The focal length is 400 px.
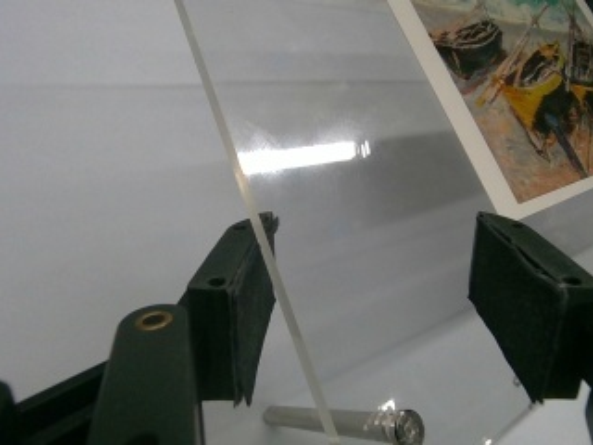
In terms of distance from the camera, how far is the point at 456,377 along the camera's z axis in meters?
0.163

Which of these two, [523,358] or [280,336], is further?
[280,336]

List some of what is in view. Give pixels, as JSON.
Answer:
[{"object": "acrylic panel", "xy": [354, 236]}]

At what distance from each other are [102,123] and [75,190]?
4.5 cm

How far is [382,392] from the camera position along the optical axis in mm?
151

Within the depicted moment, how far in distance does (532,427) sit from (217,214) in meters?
0.161

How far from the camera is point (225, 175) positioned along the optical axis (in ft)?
0.659

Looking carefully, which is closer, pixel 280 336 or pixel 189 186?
pixel 280 336

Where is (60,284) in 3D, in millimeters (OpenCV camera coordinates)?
(-82, 22, 146)

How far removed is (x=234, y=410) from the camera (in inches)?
5.27

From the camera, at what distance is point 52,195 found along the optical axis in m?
0.168

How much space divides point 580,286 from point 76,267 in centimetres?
15.4

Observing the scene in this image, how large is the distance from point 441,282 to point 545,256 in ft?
0.400

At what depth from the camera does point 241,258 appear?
0.267 ft

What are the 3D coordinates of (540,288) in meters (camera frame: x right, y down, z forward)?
(0.046, 0.012, 0.072)

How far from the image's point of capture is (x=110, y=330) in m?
0.140

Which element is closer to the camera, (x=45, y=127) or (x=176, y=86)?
(x=45, y=127)

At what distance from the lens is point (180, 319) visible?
0.222ft
